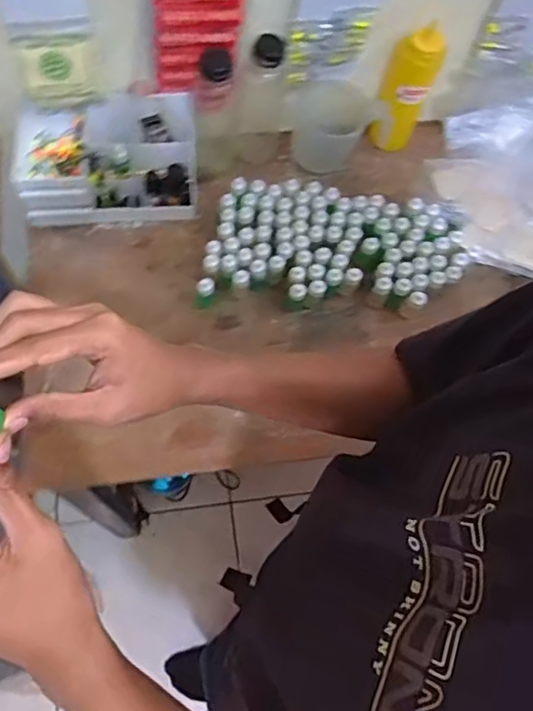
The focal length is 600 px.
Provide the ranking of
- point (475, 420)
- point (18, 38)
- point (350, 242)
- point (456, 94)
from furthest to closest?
point (456, 94), point (350, 242), point (18, 38), point (475, 420)

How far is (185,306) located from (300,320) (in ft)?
0.496

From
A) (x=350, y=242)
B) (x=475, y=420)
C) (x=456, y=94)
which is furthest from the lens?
(x=456, y=94)

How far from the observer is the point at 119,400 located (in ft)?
1.148

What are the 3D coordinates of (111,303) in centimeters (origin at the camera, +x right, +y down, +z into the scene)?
(-20.0, -7.0, 74.8)

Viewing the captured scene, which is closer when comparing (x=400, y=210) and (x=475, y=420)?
(x=475, y=420)

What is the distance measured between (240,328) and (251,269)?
78 mm

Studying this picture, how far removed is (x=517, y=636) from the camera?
0.237 meters

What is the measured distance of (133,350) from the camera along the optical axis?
345 mm

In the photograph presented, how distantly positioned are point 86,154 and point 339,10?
0.359 meters

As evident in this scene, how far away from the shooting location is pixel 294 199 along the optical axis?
0.789 meters

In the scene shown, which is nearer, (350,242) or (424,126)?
(350,242)

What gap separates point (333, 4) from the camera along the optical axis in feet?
2.226

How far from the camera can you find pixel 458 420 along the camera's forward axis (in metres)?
0.328

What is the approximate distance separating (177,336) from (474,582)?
568 mm

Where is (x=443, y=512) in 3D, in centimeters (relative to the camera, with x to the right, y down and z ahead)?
(8.4, 7.3, 30.3)

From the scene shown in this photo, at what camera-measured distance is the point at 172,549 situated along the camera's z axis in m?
1.351

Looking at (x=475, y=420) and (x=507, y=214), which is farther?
(x=507, y=214)

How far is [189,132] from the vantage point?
31.73 inches

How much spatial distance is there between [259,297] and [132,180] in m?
0.234

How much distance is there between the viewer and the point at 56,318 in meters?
0.334

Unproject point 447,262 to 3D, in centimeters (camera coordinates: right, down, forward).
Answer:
(22.9, -12.3, 76.9)

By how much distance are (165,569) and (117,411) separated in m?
1.081
